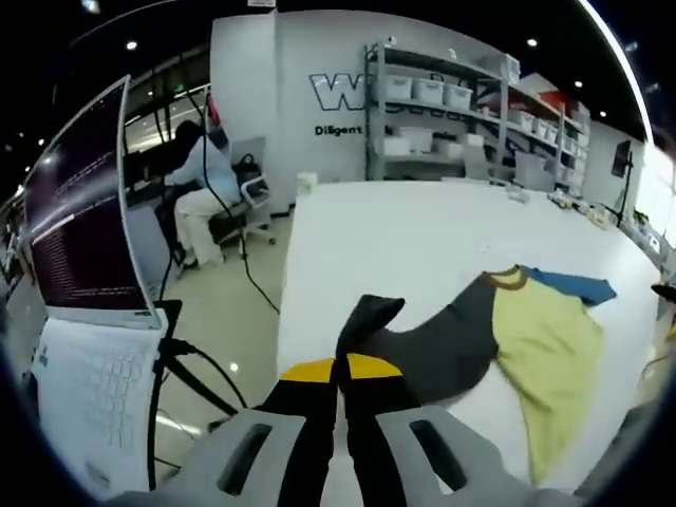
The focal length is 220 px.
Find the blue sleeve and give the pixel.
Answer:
[575,285]

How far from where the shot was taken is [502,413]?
0.17 meters

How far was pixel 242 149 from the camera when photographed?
5.752 ft

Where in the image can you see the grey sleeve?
[421, 348]

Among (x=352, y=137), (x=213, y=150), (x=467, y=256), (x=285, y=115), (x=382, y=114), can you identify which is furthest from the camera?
(x=352, y=137)

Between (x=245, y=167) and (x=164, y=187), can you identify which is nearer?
(x=164, y=187)

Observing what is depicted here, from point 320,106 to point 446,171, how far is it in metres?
1.69

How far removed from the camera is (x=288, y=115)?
2069mm

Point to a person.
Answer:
[201,180]

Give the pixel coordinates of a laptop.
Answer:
[74,348]

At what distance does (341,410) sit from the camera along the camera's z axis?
214mm

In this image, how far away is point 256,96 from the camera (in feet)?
5.58

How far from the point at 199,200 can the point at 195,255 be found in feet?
1.59

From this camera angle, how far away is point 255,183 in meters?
1.65

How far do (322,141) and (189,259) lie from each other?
183.8 cm

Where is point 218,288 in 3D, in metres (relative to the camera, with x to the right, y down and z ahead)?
(-0.957, 0.276, 1.526)

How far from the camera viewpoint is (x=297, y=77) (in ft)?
6.04

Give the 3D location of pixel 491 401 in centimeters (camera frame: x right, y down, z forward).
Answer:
(19.5, 19.5, 19.5)

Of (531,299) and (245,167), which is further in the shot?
(245,167)

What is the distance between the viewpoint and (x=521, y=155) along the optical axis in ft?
5.64

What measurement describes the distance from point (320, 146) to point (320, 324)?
7.823ft
